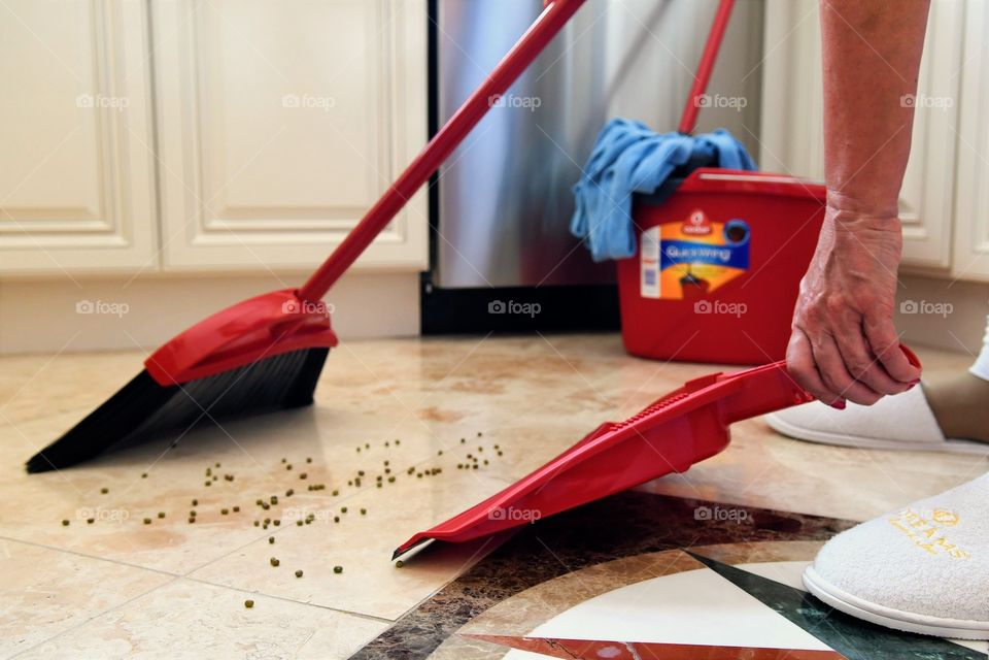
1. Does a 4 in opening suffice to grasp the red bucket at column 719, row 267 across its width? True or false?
false
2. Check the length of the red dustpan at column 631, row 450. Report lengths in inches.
13.7 in
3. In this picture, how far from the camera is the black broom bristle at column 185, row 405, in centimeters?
118.0 cm
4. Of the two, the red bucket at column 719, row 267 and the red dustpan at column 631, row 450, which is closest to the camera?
the red dustpan
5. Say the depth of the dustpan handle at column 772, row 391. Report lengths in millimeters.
897 mm
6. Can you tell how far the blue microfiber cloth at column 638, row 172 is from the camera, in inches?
59.7 in
